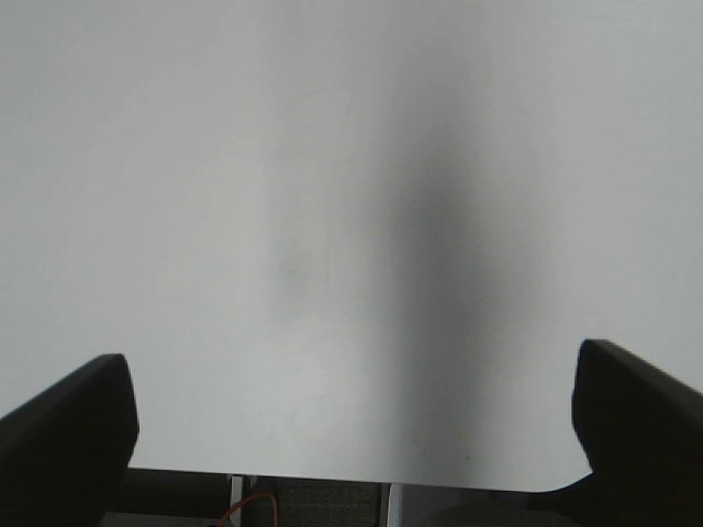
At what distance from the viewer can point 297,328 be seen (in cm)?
34.7

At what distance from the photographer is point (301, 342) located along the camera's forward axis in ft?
1.138

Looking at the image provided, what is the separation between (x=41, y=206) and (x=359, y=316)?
0.214m

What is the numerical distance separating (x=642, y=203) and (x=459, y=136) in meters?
0.122

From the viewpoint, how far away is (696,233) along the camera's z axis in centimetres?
34.5

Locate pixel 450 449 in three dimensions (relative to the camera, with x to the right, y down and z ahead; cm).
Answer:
(6.4, 13.3, 34.6)

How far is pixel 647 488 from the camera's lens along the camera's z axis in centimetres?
9.6

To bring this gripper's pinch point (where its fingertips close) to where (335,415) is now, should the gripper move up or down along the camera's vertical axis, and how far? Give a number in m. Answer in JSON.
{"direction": "down", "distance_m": 0.080}

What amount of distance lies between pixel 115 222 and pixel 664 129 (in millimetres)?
351

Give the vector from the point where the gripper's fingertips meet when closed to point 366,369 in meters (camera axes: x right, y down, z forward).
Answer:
(0.011, 0.051, 0.225)

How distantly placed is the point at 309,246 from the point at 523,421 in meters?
0.175

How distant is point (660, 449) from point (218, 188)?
0.297 meters

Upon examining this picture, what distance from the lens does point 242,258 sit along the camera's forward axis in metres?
0.347

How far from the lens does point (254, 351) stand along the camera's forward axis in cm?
34.7

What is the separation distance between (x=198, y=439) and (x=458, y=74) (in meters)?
0.285

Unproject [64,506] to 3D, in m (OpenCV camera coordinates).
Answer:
(-0.049, 0.046, 0.093)

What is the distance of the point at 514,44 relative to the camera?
34.5cm

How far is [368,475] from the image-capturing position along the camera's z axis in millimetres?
347

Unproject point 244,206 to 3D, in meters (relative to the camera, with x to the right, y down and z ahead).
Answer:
(-0.067, -0.021, 0.347)

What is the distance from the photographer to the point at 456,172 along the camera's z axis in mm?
346

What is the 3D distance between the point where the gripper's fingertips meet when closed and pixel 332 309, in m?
0.226

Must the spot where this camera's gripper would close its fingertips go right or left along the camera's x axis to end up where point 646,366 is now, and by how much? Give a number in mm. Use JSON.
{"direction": "right", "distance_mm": 57}
